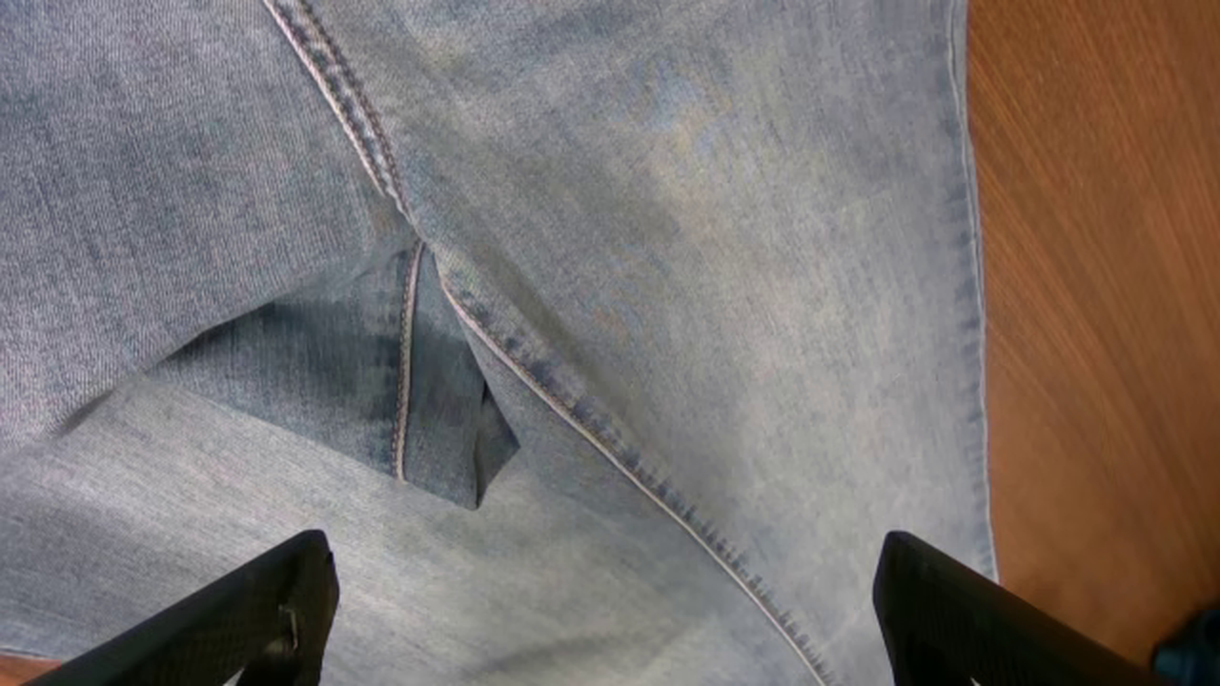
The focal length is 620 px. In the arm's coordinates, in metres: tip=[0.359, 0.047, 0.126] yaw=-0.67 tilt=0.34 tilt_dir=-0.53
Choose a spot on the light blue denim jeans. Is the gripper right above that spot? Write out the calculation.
Light blue denim jeans: at (530, 250)
Going straight down, the gripper lands at: (476, 290)
Offset right in the picture: about 0.020 m
Offset up in the picture: about 0.012 m
Picture right, in the arm's axes = (cos(yaw), sin(yaw)) = (cos(-0.67), sin(-0.67)) = (0.784, -0.621)
Picture up, in the arm's axes = (-sin(yaw), cos(yaw)) = (0.621, 0.784)
Move = offset right * picture right + offset up * picture up = 0.020 * (0.784, -0.621) + 0.012 * (0.621, 0.784) = (0.023, -0.003) m
New position = tip + move = (0.359, 0.047) + (0.023, -0.003) = (0.382, 0.044) m
Length of the move = sqrt(0.023^2 + (-0.003)^2) = 0.023 m
Lined up (within 0.02 m)? 0.023 >= 0.02, so no
